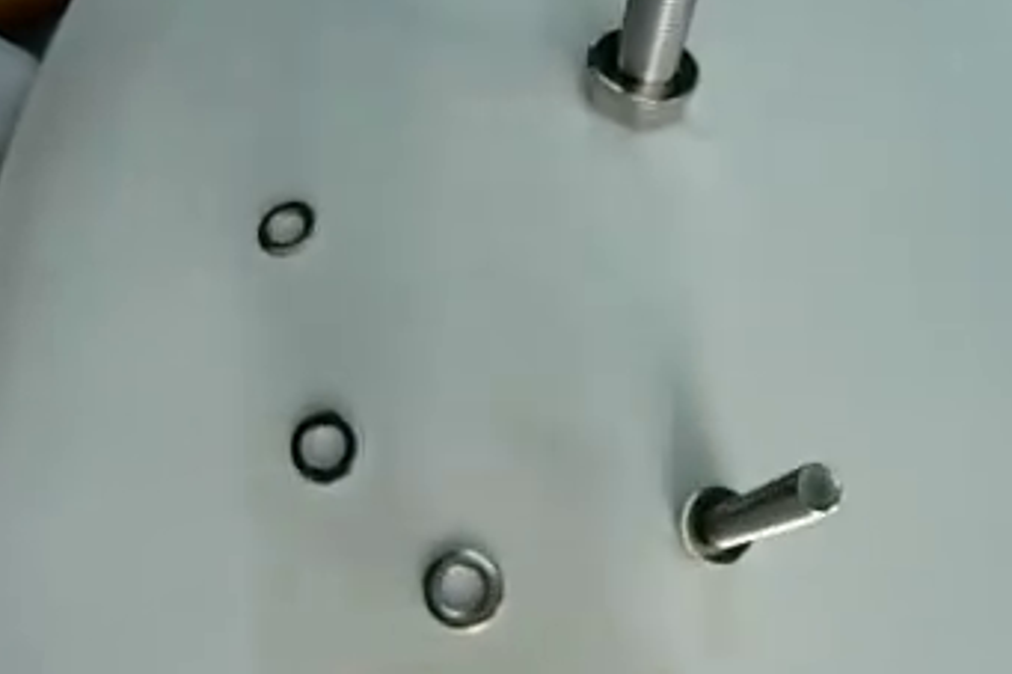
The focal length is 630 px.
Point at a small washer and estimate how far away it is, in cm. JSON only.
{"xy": [461, 583], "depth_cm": 14.6}
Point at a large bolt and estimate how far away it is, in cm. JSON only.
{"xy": [639, 78], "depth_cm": 16.3}
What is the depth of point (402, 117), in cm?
18.2
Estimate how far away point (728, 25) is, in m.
0.198
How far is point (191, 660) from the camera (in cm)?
14.1
